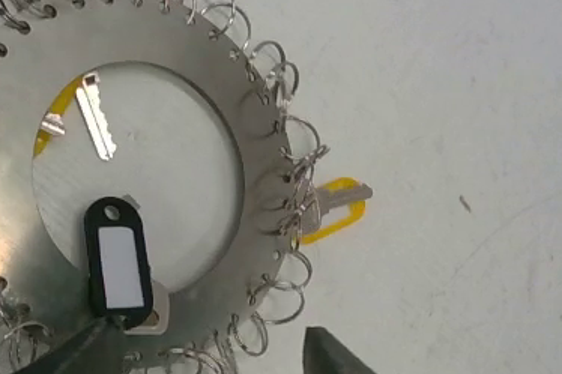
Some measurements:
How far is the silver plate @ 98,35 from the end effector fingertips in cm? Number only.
12.7
